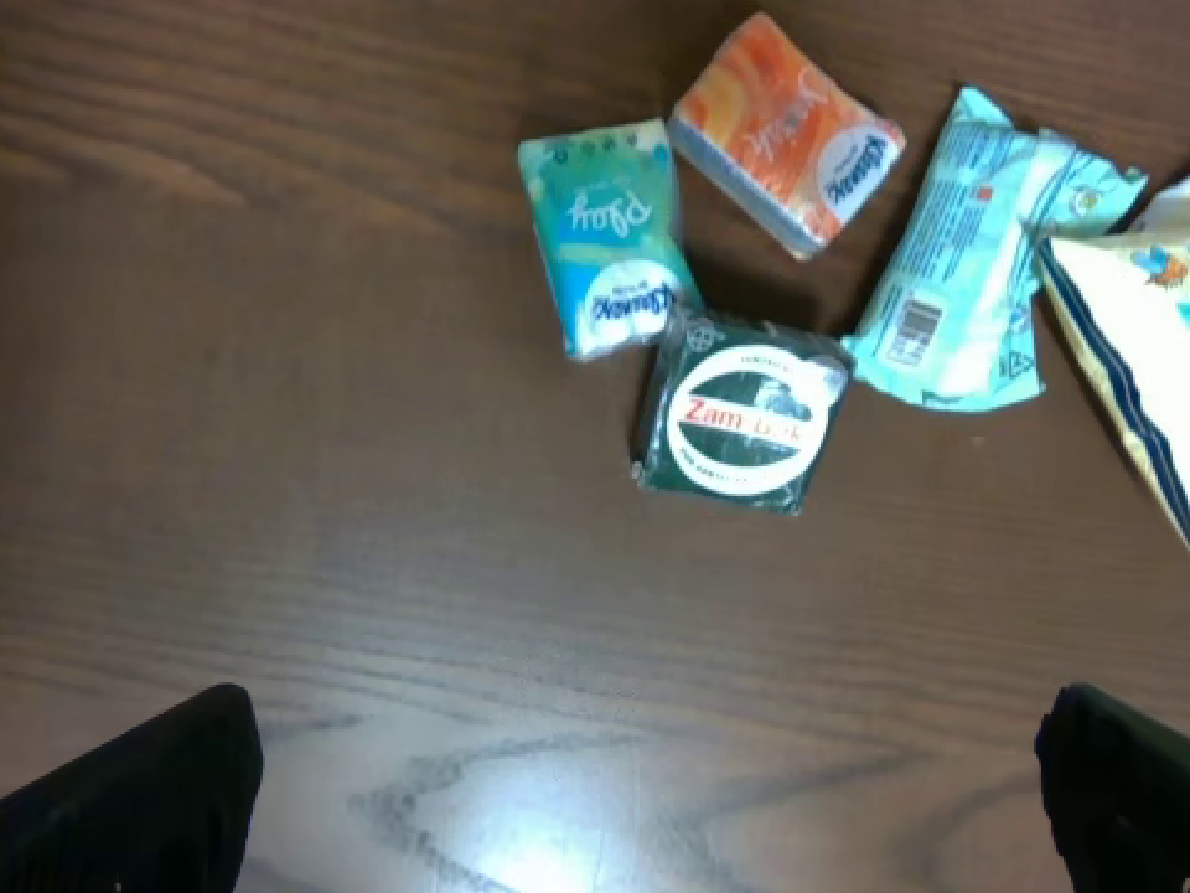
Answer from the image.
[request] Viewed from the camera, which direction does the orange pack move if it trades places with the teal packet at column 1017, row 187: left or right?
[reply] right
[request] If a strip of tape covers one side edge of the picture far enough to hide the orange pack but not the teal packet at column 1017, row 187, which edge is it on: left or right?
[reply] left
